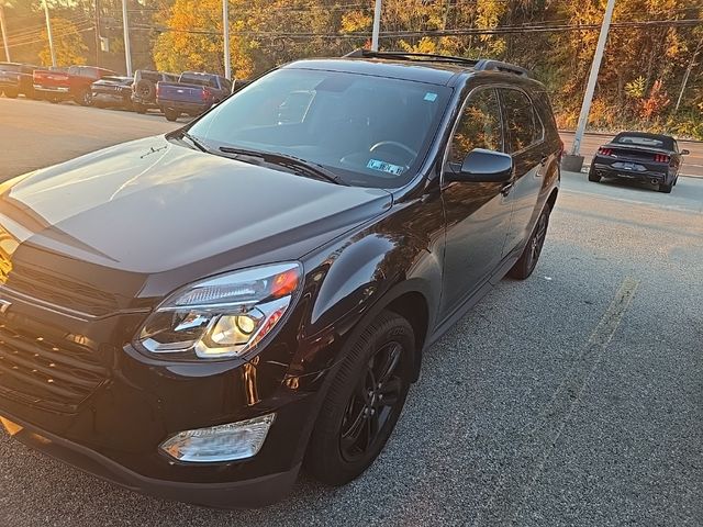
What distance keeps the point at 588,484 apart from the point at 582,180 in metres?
12.8

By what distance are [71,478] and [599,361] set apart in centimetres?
327

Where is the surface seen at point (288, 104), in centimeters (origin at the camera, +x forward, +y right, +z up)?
(336, -40, 100)

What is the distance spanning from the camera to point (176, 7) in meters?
48.8

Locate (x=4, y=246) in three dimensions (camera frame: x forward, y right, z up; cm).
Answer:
(193, -125, 6)

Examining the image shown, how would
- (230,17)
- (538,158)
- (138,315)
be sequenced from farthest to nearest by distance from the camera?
(230,17) → (538,158) → (138,315)

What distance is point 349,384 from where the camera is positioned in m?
2.05

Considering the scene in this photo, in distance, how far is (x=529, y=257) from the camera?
5.11 m

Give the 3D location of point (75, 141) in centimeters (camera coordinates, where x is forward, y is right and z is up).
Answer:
(1091, -565, 251)

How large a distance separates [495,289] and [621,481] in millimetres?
2523

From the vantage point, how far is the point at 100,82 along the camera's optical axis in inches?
888

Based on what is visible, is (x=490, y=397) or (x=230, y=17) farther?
(x=230, y=17)

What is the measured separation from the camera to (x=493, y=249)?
3.63 m

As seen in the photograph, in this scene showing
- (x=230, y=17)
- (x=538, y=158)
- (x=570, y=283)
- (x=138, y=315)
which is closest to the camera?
(x=138, y=315)

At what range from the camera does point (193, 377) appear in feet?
5.48

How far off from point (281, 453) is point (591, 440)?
1.82 meters

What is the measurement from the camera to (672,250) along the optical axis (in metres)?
6.96

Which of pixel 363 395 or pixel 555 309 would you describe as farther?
pixel 555 309

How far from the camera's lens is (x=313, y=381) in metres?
1.87

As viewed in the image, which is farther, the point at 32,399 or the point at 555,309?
the point at 555,309

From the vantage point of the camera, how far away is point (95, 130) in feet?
43.8

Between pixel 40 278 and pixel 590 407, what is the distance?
2926 millimetres

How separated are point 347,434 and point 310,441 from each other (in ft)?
0.84
